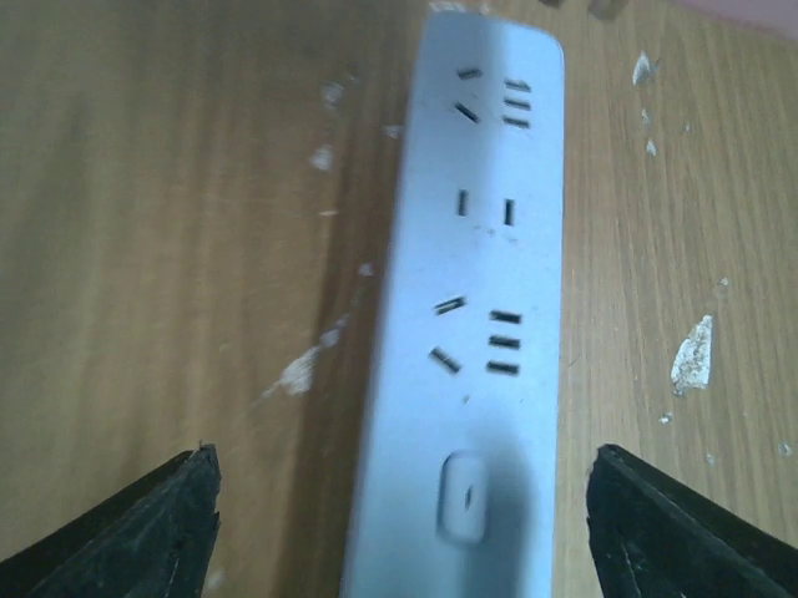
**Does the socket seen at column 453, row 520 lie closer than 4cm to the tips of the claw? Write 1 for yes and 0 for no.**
1

